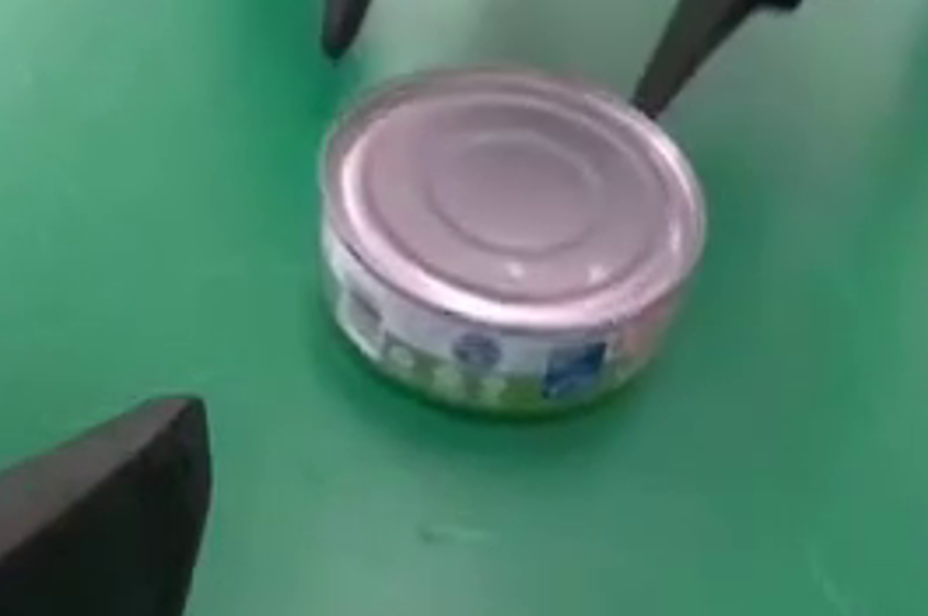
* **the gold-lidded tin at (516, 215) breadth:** 3.3 inches.
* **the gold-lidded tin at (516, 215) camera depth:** 9.8 inches.
